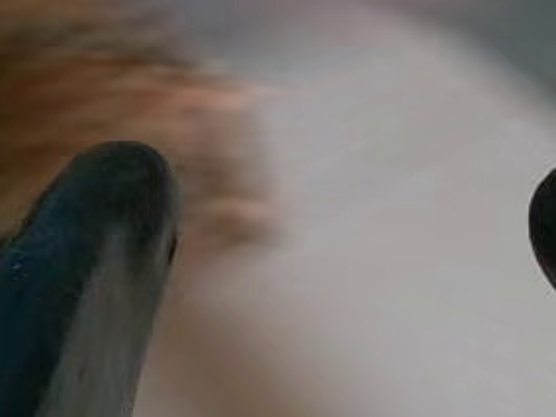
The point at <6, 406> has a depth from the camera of 2.3 inches.
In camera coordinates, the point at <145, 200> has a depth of 3.5 inches.
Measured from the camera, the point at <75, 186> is 3.3 inches away.
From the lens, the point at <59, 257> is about 2.8 inches away.
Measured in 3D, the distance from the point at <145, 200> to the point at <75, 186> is 0.3 inches.
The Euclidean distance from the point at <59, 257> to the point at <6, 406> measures 0.6 inches.
